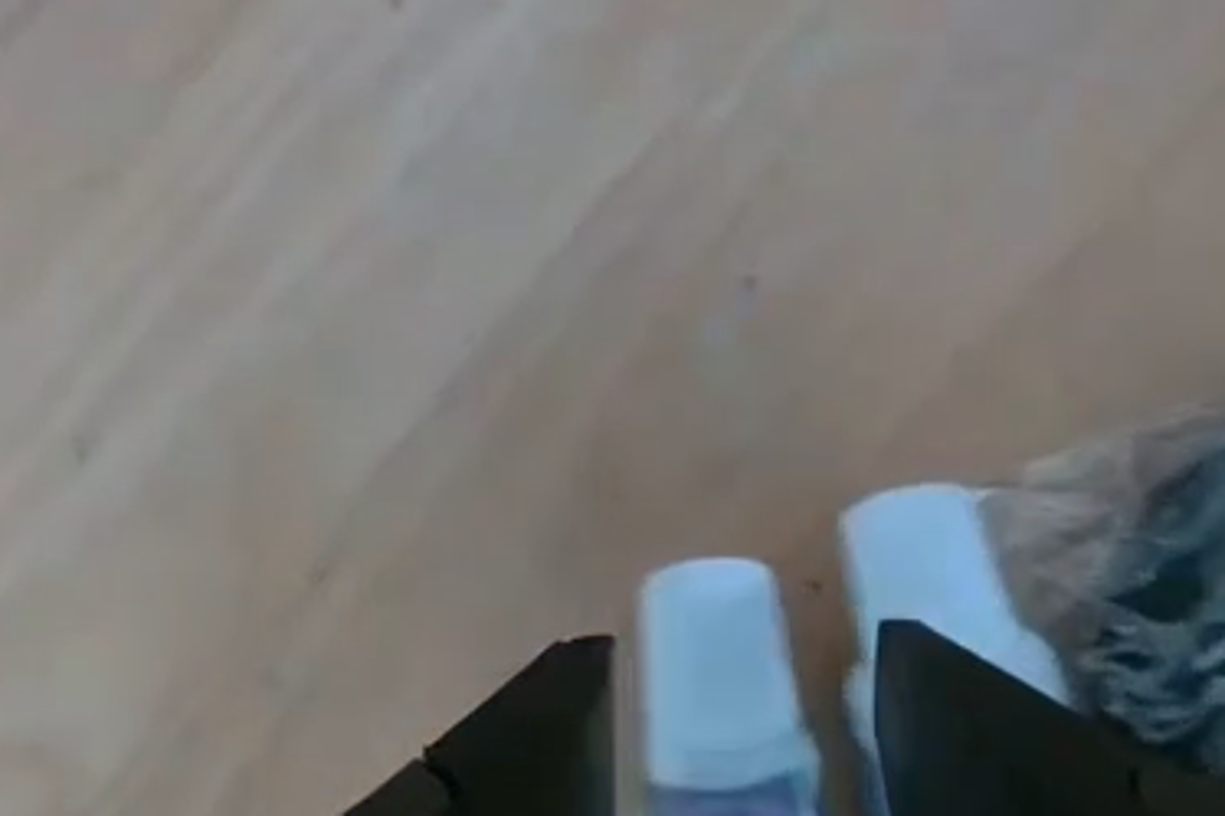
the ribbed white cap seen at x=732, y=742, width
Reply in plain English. Approximately 1.6 cm.
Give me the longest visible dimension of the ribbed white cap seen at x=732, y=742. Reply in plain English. Estimated 2.5 cm.
